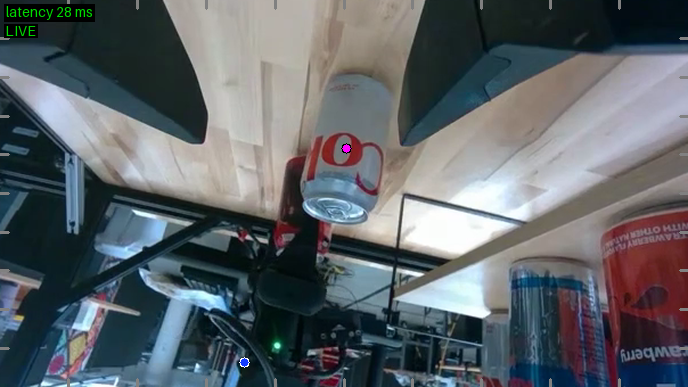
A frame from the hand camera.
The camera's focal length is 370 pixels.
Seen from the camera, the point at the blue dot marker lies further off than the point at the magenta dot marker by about 7.0 cm.
